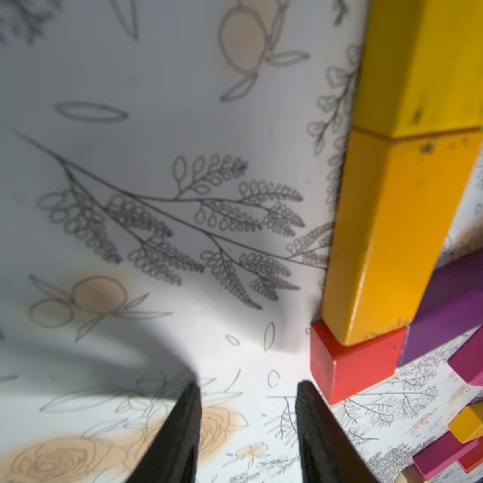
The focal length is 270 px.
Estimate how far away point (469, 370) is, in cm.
15.6
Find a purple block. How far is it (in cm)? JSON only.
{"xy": [473, 287], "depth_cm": 10.4}
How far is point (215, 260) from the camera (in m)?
0.071
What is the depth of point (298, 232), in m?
0.077
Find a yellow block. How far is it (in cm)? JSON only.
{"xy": [403, 182], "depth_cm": 6.1}
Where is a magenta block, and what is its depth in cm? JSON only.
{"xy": [446, 450], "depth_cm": 25.0}
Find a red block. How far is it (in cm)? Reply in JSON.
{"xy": [347, 369], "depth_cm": 9.5}
